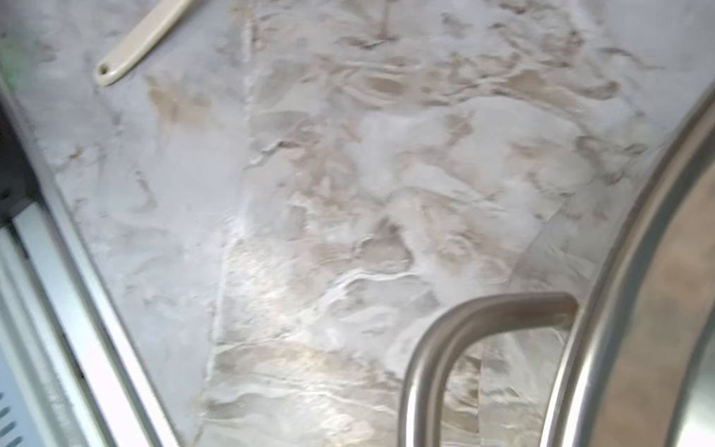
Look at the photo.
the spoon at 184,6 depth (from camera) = 35.4 centimetres.
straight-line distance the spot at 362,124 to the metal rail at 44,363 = 27.3 centimetres.
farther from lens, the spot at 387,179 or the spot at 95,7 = The spot at 95,7.
